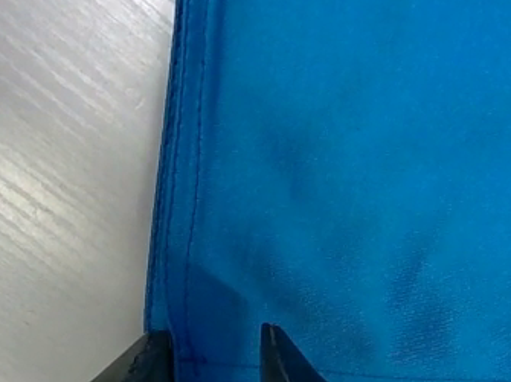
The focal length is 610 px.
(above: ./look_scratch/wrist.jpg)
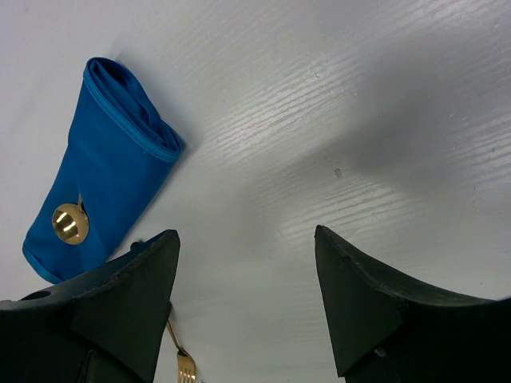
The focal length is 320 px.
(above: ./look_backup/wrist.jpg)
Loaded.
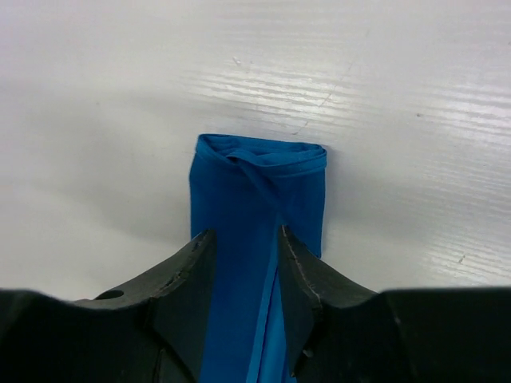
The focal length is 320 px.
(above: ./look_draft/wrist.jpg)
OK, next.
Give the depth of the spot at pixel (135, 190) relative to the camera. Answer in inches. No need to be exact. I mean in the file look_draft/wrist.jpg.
~9 in.
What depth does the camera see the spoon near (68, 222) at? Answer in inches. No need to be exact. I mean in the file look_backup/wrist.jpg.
~12 in.
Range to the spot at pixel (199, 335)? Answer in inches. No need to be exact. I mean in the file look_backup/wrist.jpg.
~12 in.
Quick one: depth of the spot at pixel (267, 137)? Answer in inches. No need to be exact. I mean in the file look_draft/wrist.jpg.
~8 in.
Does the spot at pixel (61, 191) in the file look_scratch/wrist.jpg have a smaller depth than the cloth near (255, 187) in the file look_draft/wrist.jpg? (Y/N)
Y.
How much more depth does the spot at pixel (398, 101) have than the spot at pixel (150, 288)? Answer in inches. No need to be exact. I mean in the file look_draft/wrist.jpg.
~3 in.
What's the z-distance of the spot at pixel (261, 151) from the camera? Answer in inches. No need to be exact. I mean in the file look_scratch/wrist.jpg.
~6 in.
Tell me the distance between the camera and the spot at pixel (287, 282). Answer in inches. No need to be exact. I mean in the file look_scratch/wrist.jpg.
~6 in.
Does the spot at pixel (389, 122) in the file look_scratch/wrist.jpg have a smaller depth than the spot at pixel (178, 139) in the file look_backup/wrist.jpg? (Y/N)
Y.
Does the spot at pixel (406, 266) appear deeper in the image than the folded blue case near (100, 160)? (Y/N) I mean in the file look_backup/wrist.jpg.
N.
